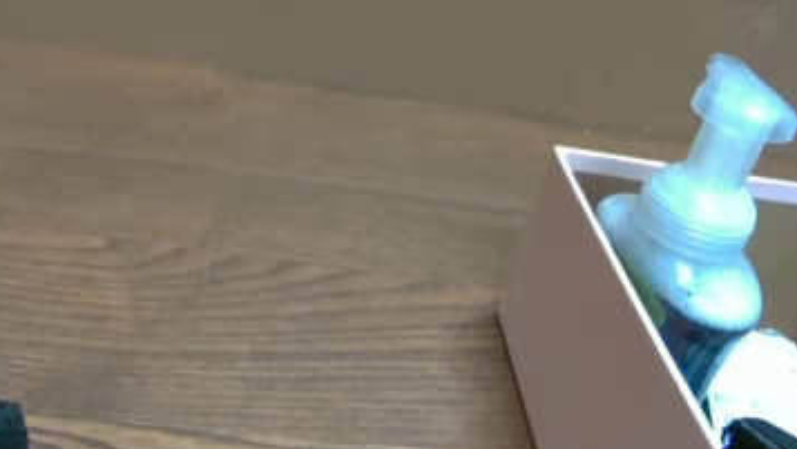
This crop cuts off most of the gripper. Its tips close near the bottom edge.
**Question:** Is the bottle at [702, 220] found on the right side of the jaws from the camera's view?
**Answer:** yes

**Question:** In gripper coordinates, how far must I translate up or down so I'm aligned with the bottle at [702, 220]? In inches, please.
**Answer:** down by 2 in

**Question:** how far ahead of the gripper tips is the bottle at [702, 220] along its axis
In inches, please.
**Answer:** 6 in

